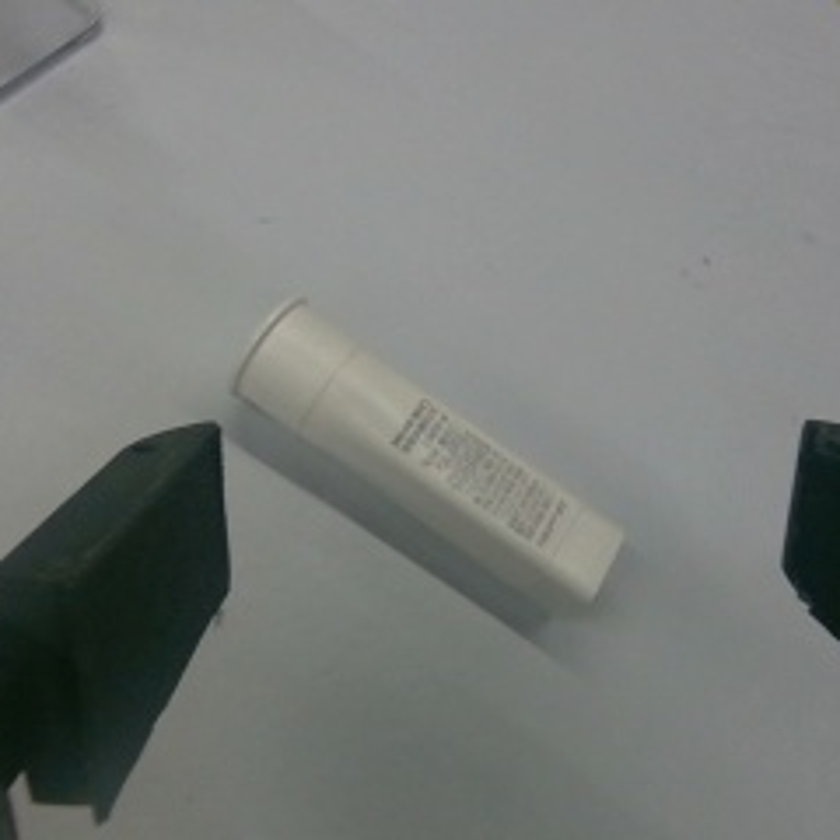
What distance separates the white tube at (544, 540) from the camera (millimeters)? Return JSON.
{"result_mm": 156}
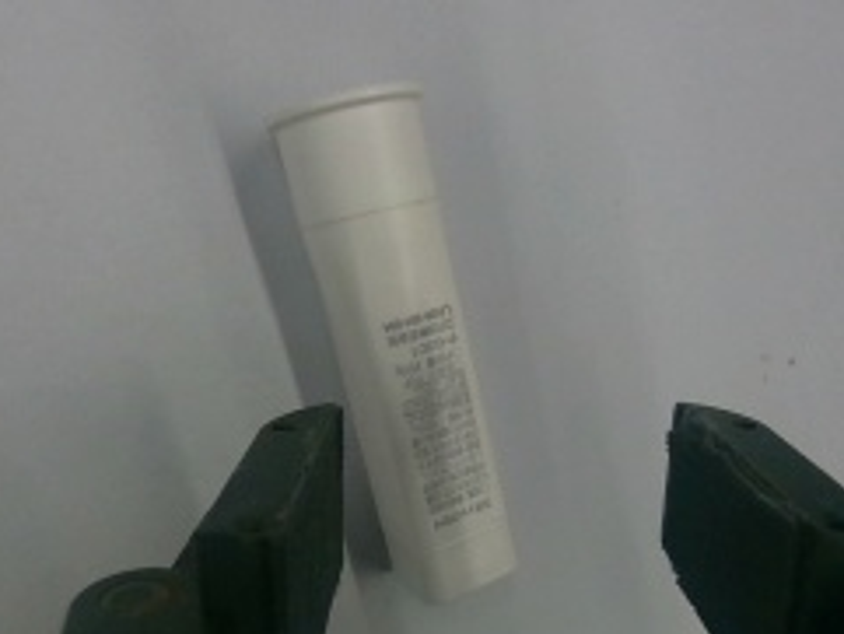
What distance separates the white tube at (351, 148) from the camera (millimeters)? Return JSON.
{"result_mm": 116}
